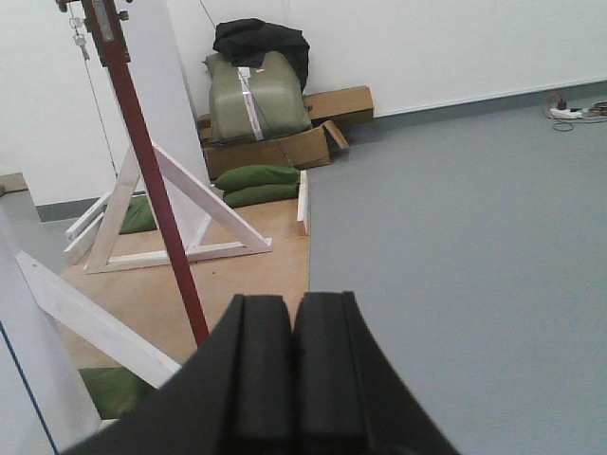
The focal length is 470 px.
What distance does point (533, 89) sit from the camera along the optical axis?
3.289 m

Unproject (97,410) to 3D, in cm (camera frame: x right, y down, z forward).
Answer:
(-53.0, 55.3, 128.2)

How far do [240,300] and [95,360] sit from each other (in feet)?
5.517

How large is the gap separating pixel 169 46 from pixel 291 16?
1141mm

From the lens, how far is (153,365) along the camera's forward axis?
3.754 feet

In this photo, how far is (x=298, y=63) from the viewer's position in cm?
306.4

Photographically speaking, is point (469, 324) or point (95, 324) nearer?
point (95, 324)

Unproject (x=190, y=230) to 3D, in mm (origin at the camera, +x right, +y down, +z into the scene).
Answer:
(-481, 111, 2199)

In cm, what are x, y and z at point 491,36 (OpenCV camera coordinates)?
(132.3, -113.8, 314.2)

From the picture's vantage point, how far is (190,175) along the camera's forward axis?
76.60 inches

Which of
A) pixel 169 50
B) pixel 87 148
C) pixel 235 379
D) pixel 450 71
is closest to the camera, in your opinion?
pixel 235 379

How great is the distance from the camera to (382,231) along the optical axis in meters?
2.072

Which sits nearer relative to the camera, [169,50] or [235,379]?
[235,379]

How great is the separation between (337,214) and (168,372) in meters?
1.334

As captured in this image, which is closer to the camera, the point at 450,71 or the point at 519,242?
the point at 519,242

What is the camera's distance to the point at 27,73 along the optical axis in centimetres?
252.4

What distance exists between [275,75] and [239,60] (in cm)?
26.7

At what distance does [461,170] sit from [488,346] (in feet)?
4.545

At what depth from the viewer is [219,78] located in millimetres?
2956

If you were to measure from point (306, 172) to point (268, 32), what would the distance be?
0.899 m

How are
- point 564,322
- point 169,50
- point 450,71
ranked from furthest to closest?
point 450,71 → point 169,50 → point 564,322

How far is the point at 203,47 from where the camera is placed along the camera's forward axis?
10.668ft

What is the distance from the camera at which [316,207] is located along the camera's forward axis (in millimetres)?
2440
